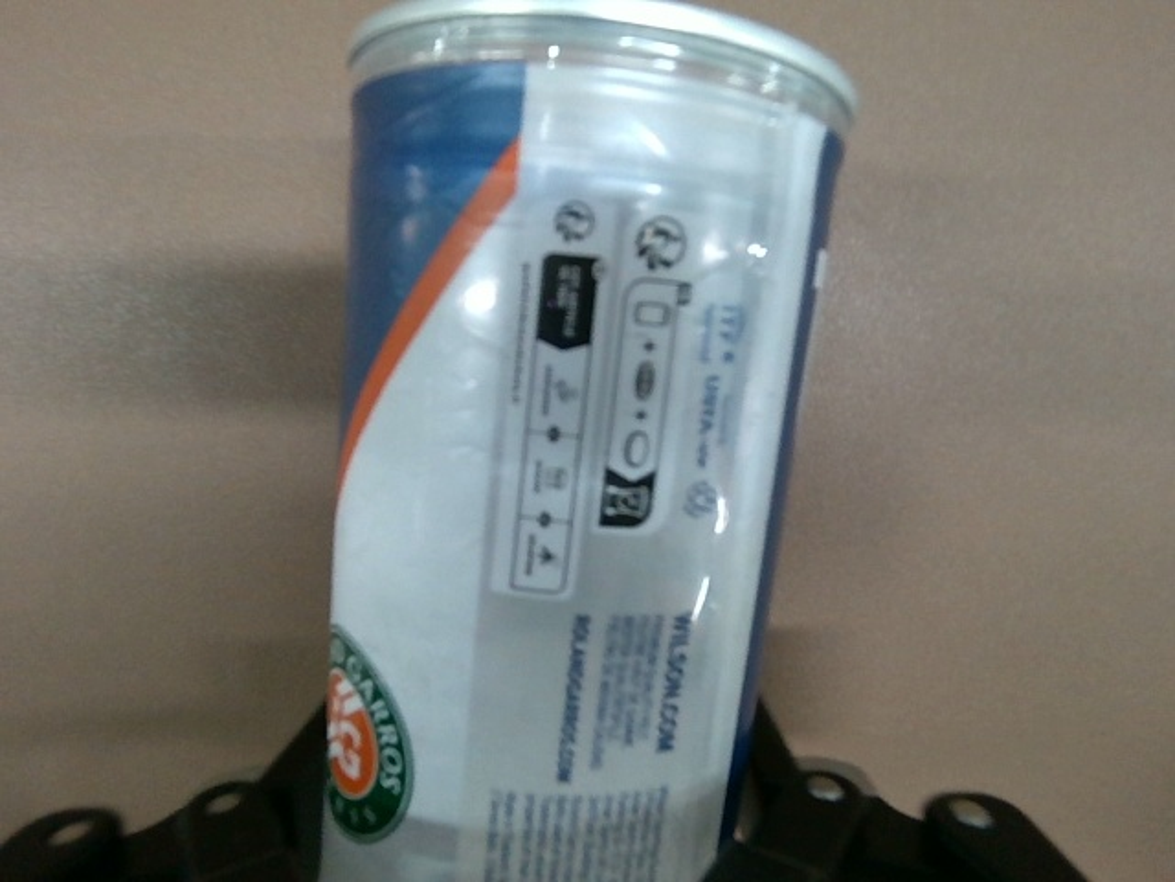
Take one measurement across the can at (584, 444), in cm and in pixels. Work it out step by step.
Physical size ≈ 6.4 cm
Opposite edges: (342, 435), (790, 452)
Size in pixels = √((790 − 342)² + (452 − 435)²) = 448 px
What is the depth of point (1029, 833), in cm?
9.6
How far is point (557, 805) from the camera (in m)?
0.098
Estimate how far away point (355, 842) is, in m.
0.103
